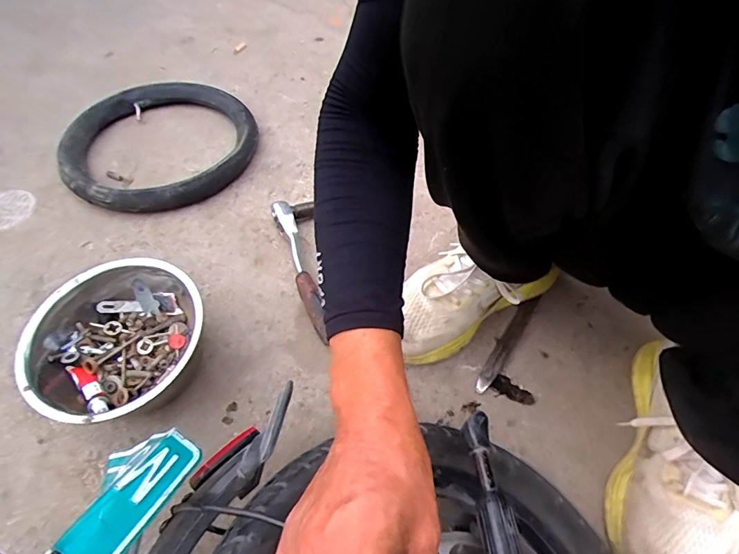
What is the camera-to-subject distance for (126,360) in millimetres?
480

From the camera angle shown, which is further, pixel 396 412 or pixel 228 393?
pixel 228 393

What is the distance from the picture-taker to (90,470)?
0.44 meters

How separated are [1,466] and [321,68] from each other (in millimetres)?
819

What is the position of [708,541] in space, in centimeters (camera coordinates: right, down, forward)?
(29.9, 23.4, 37.7)

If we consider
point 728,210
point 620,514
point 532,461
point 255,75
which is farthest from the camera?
point 255,75

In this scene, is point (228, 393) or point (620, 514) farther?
point (228, 393)

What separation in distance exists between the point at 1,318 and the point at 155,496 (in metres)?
0.41

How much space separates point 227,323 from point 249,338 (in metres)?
0.04

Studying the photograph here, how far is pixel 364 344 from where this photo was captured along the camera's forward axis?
274 millimetres

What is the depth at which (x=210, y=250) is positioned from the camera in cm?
61.3

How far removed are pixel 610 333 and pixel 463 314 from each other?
0.21 metres

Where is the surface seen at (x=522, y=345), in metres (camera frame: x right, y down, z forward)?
(0.194, 0.086, 0.539)

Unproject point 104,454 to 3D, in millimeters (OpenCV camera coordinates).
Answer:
(-279, 187, 450)

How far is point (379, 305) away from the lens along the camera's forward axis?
0.28 metres

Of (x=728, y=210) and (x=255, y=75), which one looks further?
(x=255, y=75)

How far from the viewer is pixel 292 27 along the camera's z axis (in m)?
1.02

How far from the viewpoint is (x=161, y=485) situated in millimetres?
275

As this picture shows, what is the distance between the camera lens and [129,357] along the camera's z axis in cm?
48.1

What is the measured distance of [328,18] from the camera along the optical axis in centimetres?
101.7

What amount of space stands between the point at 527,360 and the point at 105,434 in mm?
487

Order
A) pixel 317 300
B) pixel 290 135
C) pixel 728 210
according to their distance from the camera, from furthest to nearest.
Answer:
pixel 290 135
pixel 317 300
pixel 728 210

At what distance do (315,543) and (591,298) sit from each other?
499 mm
